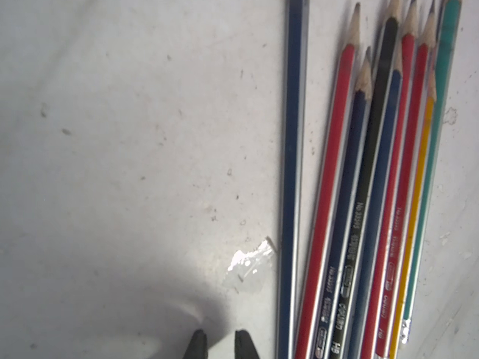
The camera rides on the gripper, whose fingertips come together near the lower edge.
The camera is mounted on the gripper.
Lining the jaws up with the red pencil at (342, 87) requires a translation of 0.047 m right and 0.080 m up.
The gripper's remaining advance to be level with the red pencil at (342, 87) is 0.048 m.
